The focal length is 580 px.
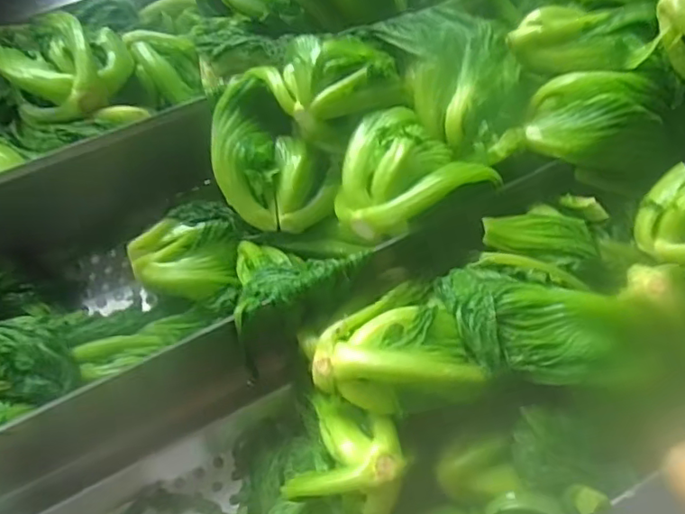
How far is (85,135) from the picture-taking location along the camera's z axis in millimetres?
612

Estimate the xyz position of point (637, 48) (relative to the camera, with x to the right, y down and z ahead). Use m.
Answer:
(0.297, -0.210, 0.578)

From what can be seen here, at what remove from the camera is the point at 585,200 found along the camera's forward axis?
565mm

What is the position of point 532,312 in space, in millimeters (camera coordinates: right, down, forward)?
(160, 47, 484)

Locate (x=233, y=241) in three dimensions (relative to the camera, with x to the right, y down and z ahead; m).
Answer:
(-0.119, -0.017, 0.633)

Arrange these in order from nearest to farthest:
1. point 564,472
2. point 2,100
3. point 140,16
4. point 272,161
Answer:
point 564,472, point 272,161, point 2,100, point 140,16

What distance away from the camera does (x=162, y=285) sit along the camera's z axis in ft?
1.993

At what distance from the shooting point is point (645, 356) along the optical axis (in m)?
0.475

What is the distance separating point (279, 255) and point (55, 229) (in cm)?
27.0

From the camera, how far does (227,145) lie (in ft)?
1.952

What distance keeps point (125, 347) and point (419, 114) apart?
0.383m

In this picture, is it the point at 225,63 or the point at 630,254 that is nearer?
the point at 630,254

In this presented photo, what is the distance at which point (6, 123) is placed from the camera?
0.679 meters

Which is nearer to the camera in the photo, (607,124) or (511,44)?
(607,124)

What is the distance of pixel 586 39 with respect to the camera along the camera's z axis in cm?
59.6

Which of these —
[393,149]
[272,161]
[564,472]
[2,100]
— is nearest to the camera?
[564,472]

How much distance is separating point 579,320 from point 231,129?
386mm

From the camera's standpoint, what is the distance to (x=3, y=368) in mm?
539

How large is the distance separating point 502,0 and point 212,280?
0.489 m

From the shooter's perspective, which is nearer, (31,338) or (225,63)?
(31,338)

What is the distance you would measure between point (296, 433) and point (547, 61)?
18.32 inches

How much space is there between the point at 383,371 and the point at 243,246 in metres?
0.239

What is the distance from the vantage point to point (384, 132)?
1.833ft
